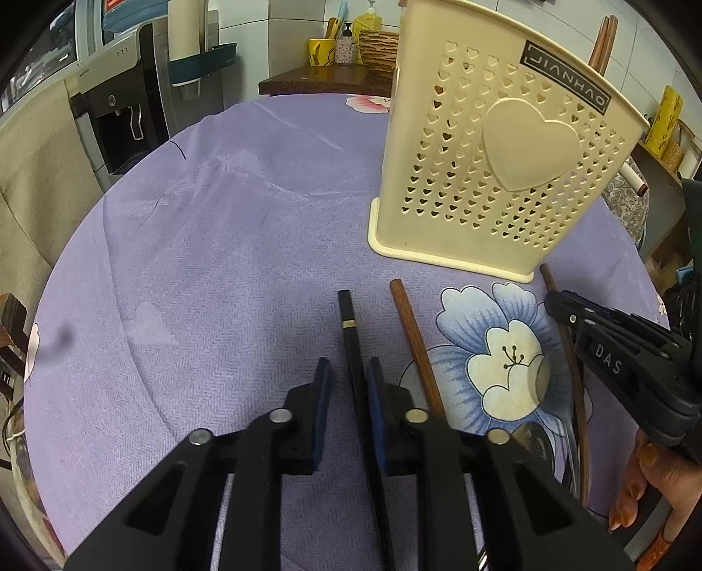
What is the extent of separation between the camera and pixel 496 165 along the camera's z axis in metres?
0.106

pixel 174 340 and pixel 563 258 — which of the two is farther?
pixel 563 258

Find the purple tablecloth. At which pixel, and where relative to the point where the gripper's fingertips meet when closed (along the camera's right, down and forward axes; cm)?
[219,262], offset (-8.4, -5.6, 2.8)

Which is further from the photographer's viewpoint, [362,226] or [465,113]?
[362,226]

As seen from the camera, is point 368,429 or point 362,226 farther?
point 362,226

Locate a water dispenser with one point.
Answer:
(118, 114)

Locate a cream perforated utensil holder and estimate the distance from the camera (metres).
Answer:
(495, 176), 0.112 metres

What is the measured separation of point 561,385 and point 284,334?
0.586 feet

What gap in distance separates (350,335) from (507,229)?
0.372 ft

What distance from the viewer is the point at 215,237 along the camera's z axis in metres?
0.170

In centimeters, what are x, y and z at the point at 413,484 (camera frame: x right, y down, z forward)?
(3.0, 8.8, 10.1)

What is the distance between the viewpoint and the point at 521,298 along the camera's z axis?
164mm

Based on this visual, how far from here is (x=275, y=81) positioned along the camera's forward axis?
19.01 inches

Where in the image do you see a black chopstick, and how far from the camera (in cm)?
[347, 316], 14.1 cm

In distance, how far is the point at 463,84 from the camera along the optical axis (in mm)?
77

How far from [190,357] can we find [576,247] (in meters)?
0.340

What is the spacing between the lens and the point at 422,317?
0.494ft

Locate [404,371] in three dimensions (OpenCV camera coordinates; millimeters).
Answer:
(28, 39, 133)

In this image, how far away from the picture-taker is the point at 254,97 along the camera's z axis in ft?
1.896

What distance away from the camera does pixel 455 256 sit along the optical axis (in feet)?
0.555

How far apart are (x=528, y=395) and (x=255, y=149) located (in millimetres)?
313
